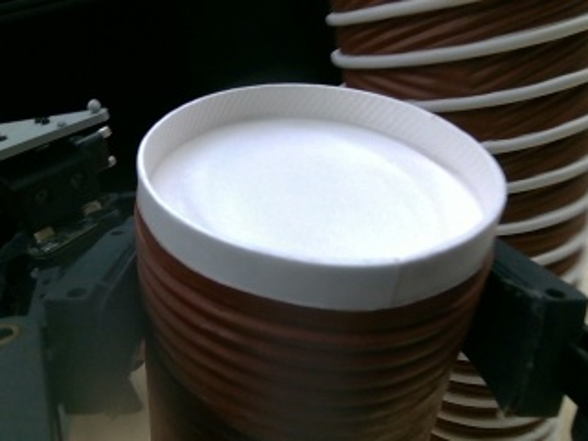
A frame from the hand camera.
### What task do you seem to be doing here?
Stacking or unstacking paper cups.

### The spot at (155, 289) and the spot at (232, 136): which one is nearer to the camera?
the spot at (155, 289)

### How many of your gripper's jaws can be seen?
Two of my gripper's jaws can be seen.

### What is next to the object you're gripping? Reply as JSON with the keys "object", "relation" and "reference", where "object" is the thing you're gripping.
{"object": "brown and white cup", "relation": "next to", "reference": "tall stack of brown and white cups"}

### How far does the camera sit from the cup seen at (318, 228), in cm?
~7.0 cm

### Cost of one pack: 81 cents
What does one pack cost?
One pack costs 81 cents.

